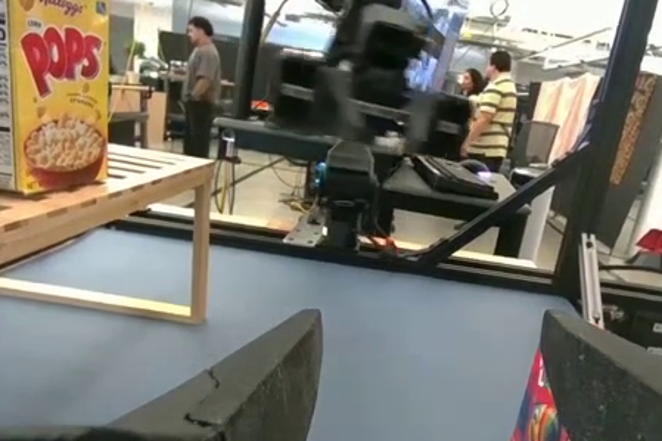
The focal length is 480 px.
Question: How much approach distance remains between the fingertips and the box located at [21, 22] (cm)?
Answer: 15.5

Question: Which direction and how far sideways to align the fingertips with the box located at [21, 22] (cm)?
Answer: 19.0 left

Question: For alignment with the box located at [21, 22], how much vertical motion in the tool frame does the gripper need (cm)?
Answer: 7.9 up

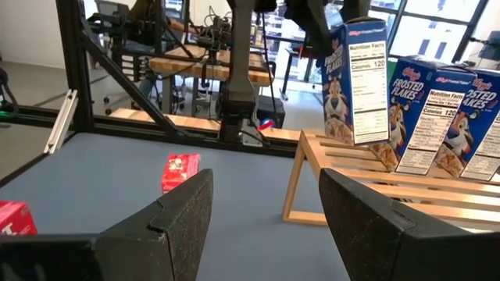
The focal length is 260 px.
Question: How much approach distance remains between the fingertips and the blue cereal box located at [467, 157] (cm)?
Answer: 17.5

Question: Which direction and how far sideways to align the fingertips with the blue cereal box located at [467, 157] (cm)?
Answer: 24.7 right

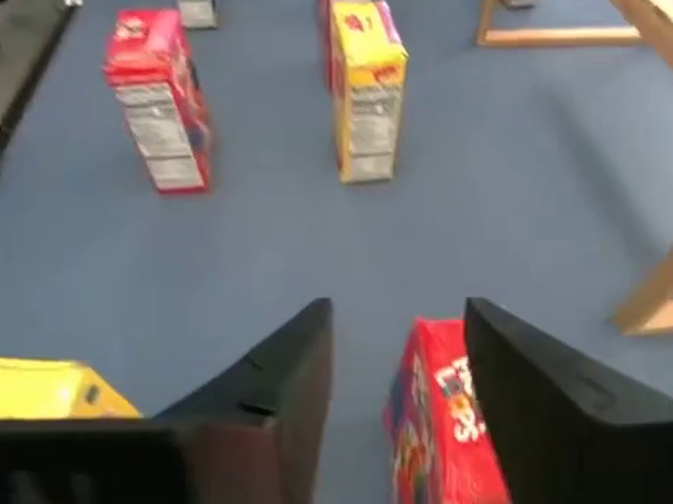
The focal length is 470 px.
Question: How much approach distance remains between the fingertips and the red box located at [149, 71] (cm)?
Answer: 21.7

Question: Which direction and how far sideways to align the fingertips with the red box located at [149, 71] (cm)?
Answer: 14.7 left

